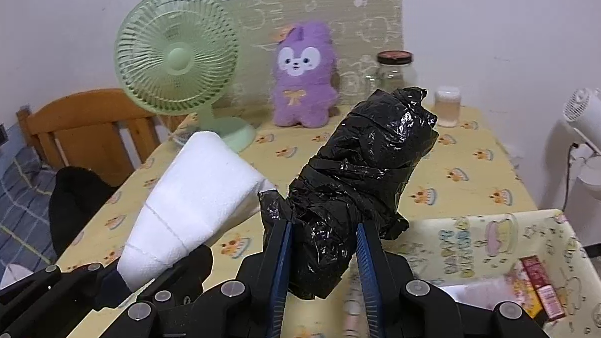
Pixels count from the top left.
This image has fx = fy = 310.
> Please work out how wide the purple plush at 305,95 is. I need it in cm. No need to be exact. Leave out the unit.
12
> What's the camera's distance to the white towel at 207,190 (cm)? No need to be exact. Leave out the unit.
14
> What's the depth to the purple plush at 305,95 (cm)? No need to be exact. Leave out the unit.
60
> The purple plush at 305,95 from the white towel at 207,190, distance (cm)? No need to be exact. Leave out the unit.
48
